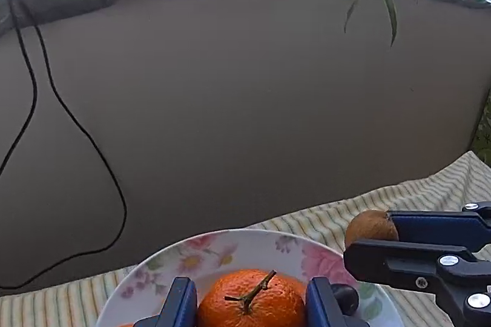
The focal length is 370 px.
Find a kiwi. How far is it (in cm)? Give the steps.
Pixel: (374, 224)
Edge pixels: (345, 230), (393, 223)
Size in pixels = √((393 - 345)² + (230 - 223)²) = 49 px
True size ≈ 2.2 cm
Distance = focal length · true size / size in pixels = 370 · 2.2 / 49 = 16.6 cm
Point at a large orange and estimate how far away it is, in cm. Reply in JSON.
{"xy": [253, 312], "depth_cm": 10.7}
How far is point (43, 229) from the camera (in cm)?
41.2
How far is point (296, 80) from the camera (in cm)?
46.0
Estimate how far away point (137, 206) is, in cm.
46.4
